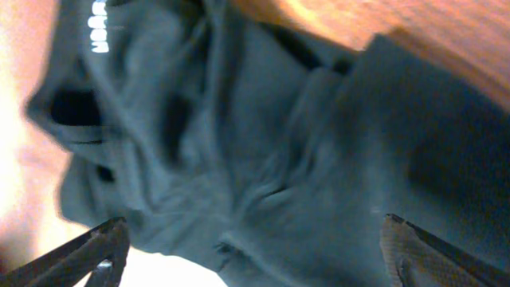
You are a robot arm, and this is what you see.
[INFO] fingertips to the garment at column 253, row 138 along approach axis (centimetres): 6.2
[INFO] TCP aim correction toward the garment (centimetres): right by 0.0; up by 1.2
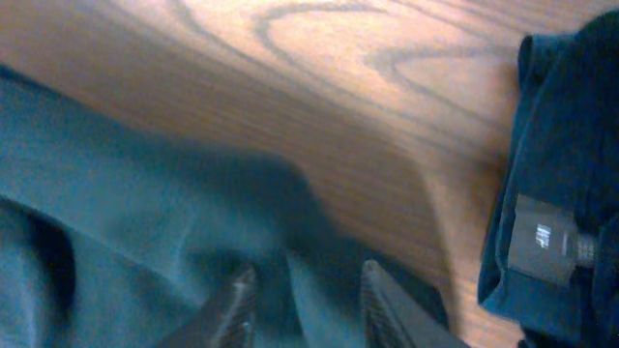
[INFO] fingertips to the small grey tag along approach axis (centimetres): 6.2
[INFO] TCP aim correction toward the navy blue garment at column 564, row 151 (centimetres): right by 13.7; up by 1.3
